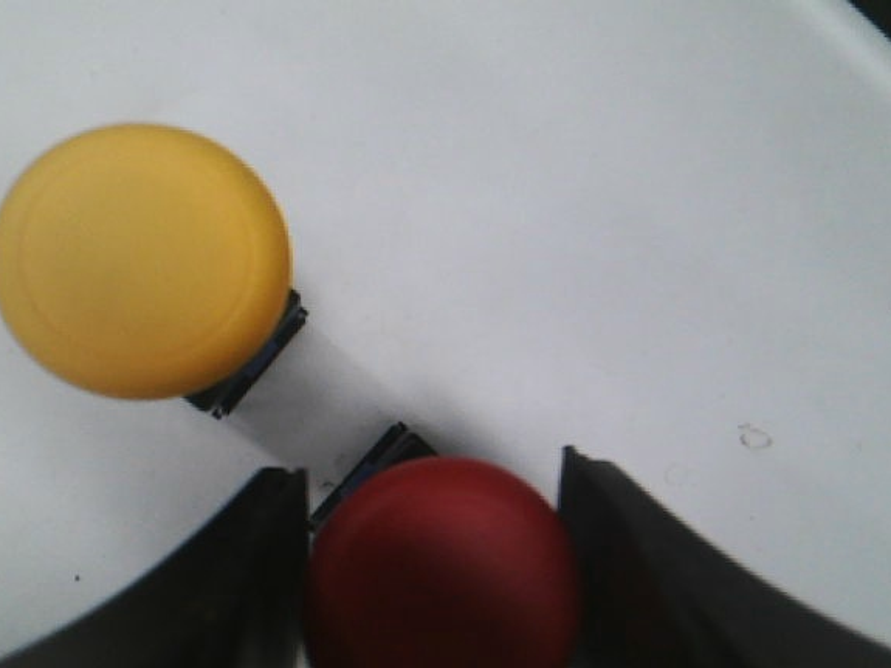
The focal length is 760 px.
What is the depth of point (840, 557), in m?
0.198
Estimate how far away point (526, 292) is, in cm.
19.0
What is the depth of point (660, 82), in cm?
20.4
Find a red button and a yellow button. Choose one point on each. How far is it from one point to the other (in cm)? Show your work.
Red button: at (445, 597), depth ≈ 10.1 cm
Yellow button: at (140, 262), depth ≈ 10.2 cm
Offset across the image ≈ 6.0 cm
Depth offset = 10.2 − 10.1 = 0.1 cm
Distance = √(offset across the image² + depth offset²) = √(6.0² + 0.1²) = 6.0 cm
